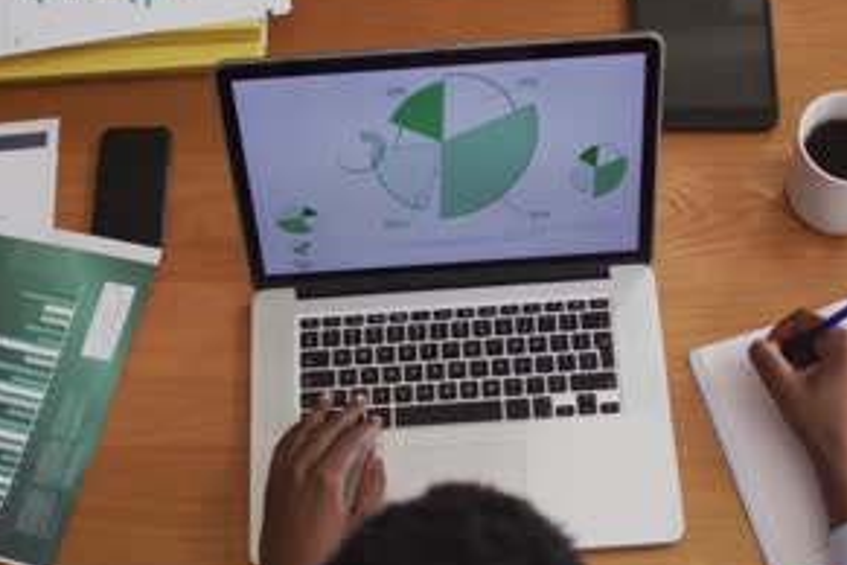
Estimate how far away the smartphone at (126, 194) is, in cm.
102.6
